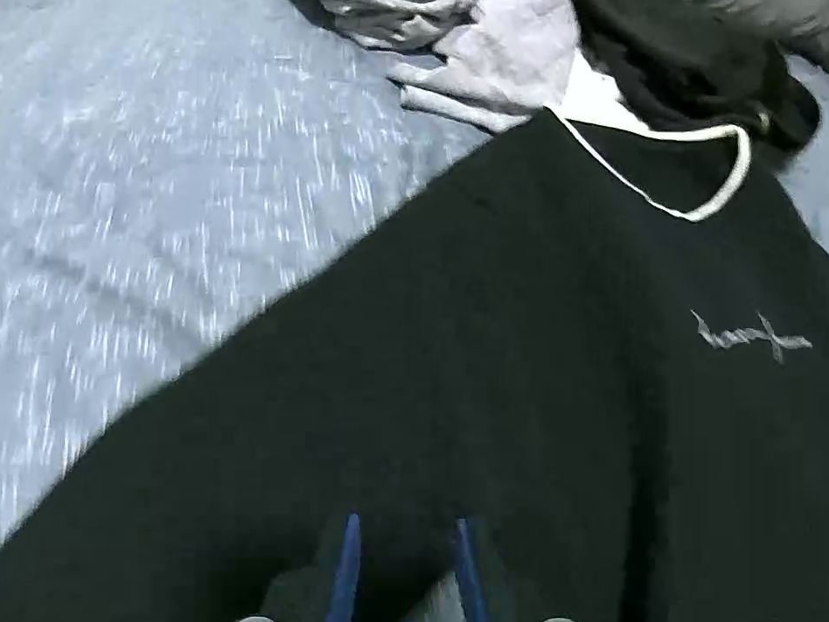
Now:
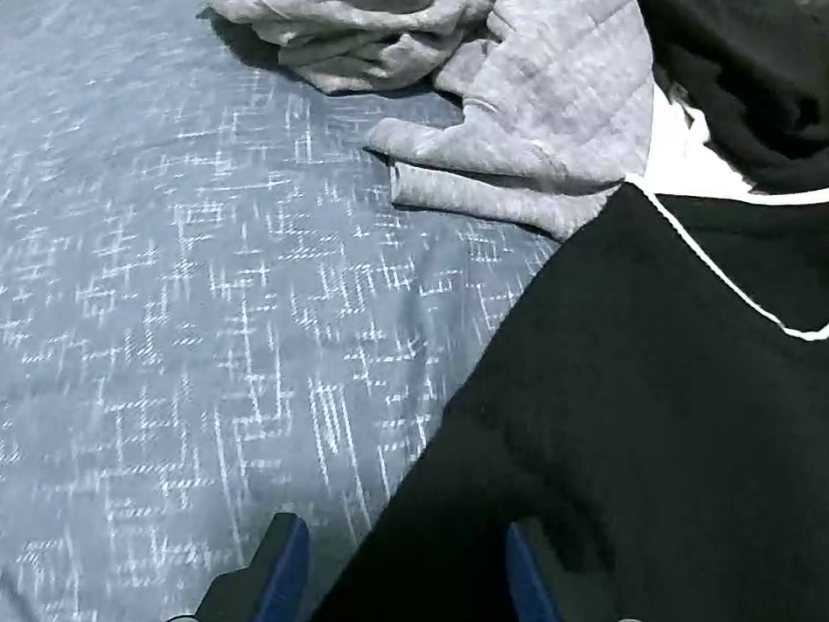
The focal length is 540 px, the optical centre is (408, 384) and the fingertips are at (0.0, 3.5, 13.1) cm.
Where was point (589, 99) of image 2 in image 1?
[527, 60]
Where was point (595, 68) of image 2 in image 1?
[533, 42]
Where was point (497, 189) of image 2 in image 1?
[463, 105]
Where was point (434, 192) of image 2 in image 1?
[425, 100]
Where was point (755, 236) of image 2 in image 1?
[642, 152]
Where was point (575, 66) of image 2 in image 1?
[520, 40]
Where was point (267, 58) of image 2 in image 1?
[327, 21]
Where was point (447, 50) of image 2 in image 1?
[444, 28]
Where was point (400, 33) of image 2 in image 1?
[414, 14]
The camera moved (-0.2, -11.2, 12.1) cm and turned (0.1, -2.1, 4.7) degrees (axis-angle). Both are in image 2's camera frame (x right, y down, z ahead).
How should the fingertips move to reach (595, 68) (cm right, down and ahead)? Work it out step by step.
Same point in image 1: (533, 42)
Lens distortion: too large to triangulate
Depth ≈ 20.1 cm
Right of the camera ≈ 8.4 cm
Down from the camera ≈ -14.1 cm
Offset = (right, down, depth) − fingertips = (8.4, -14.1, 20.1) − (0.0, 3.5, 13.1) = (8.4, -17.6, 7.0) cm
If I closed now, would that point be between the fingertips? no
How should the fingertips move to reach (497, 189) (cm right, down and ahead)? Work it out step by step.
Same point in image 1: (463, 105)
Lens distortion: too large to triangulate
Depth ≈ 20.4 cm
Right of the camera ≈ 3.6 cm
Down from the camera ≈ -7.8 cm
Offset = (right, down, depth) − fingertips = (3.6, -7.8, 20.4) − (0.0, 3.5, 13.1) = (3.6, -11.3, 7.3) cm
If I closed now, would that point be between the fingertips? no
